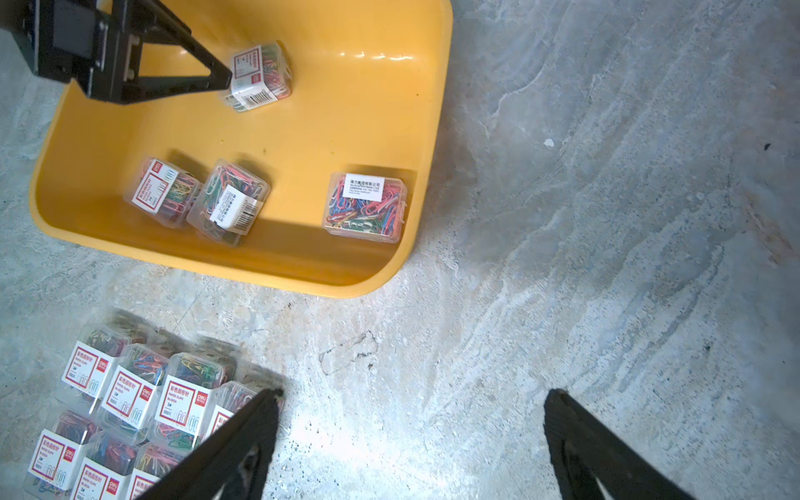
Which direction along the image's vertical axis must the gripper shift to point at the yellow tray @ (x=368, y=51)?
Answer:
up
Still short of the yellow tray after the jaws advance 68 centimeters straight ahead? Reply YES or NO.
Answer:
NO
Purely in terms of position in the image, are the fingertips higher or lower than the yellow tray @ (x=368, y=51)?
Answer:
lower
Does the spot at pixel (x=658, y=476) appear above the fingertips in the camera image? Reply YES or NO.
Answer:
NO
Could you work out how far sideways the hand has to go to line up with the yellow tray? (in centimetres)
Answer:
left 4.3 centimeters
